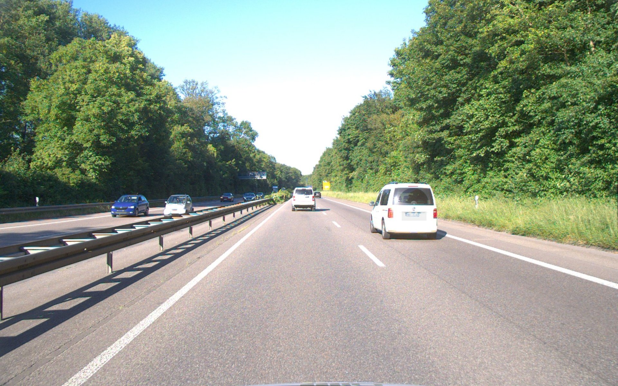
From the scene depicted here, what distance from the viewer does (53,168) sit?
160 feet

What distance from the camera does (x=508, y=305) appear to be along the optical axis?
7.22m

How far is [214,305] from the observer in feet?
23.2

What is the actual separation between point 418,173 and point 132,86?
29542 millimetres

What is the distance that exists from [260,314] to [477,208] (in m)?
21.2

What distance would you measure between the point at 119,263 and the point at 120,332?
291 inches

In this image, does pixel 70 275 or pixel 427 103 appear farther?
pixel 427 103

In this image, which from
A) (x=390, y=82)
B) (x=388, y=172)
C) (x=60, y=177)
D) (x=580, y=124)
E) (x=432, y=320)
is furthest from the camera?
(x=388, y=172)

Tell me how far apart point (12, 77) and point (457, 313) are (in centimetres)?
6840

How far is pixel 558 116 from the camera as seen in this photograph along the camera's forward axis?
22349 mm

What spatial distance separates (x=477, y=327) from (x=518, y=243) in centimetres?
1091

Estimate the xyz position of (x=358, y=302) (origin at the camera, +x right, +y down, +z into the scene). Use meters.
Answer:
(0.63, 1.51, 7.31)

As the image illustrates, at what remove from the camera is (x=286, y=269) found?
10.3m

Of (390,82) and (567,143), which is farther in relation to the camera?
(390,82)

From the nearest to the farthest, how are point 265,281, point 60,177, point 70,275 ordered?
point 265,281 → point 70,275 → point 60,177

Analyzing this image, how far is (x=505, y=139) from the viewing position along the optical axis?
2771 cm

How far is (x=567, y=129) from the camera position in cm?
2155

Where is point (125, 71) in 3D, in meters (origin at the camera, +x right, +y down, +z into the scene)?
(-17.86, -10.66, 49.08)

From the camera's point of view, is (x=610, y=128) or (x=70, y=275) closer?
(x=70, y=275)

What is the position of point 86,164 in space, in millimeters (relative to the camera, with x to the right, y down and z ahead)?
(-21248, -2218, 48475)

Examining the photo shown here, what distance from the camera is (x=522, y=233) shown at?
19.5 metres

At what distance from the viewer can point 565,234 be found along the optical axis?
16362mm

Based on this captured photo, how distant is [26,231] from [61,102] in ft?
86.3
